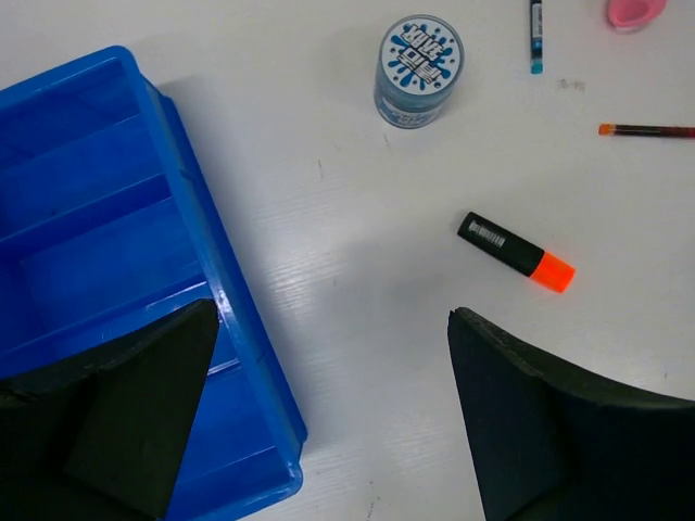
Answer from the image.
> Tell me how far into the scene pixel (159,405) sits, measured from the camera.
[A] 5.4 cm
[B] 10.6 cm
[B] 10.6 cm
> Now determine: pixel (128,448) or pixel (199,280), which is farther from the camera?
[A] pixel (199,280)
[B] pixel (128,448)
[A] pixel (199,280)
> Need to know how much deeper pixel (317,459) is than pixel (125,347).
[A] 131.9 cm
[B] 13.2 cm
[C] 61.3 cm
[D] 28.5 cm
[D] 28.5 cm
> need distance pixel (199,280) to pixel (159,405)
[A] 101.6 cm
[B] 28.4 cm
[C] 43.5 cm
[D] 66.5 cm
[B] 28.4 cm
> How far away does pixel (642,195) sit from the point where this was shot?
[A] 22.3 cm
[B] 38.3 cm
[B] 38.3 cm
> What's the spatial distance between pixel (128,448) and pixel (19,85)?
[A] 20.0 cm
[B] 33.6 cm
[B] 33.6 cm
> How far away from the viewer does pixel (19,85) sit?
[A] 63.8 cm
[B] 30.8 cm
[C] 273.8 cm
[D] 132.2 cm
[B] 30.8 cm
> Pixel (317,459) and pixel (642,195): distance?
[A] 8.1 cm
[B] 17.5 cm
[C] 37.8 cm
[C] 37.8 cm
